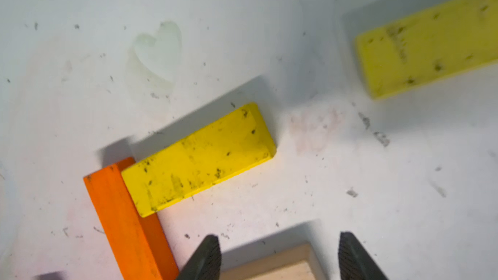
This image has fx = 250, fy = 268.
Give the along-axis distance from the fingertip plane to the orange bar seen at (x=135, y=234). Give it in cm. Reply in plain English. Depth-wise, along the approach, the orange bar seen at (x=135, y=234) lies in front of the fingers by 3.7 centimeters.
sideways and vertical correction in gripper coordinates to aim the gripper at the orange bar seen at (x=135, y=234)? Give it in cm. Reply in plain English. Aligning the claw with the orange bar seen at (x=135, y=234) in the gripper frame takes 8.5 centimeters to the left and 4.5 centimeters down.
